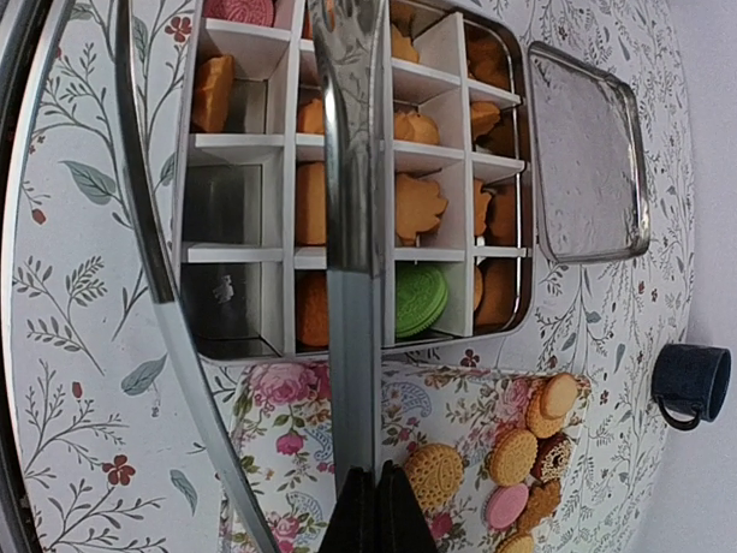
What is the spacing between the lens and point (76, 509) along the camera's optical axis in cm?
16.1

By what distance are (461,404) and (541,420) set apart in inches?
3.22

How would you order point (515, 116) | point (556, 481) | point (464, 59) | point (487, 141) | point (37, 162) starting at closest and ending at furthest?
point (37, 162)
point (464, 59)
point (515, 116)
point (487, 141)
point (556, 481)

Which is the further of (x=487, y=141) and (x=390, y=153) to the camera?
(x=487, y=141)

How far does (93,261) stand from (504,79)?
0.25 metres

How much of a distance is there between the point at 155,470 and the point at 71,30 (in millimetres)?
239

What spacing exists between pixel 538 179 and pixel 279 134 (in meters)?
0.21

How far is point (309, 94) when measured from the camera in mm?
183

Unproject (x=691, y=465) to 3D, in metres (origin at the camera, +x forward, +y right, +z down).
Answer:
(0.429, 0.477, 0.281)

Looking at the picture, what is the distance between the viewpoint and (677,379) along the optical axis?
372 millimetres

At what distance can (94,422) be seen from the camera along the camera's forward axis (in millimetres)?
168

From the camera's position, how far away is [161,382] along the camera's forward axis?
0.18 meters

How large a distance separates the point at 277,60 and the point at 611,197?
321 mm

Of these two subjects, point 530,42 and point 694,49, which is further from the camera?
point 694,49

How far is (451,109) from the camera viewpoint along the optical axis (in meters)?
0.20

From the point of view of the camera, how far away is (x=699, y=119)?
17.52 inches

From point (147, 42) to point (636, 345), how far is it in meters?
0.50

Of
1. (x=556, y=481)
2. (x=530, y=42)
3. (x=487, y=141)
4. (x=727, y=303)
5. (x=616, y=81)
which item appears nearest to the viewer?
(x=487, y=141)

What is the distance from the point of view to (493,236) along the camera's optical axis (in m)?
0.24

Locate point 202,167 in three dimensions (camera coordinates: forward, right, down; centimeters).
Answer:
(18.2, -8.0, -5.2)

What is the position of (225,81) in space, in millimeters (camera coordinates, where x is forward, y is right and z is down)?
(154, -61, -83)

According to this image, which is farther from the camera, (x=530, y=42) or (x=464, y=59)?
(x=530, y=42)

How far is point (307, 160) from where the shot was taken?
7.18 inches
